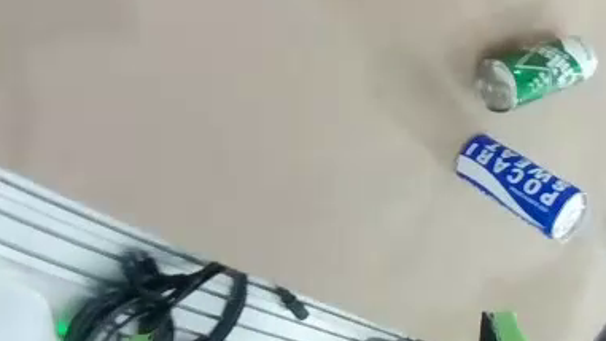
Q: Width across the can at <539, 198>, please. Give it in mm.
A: 48
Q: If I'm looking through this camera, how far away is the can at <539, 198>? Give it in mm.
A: 479
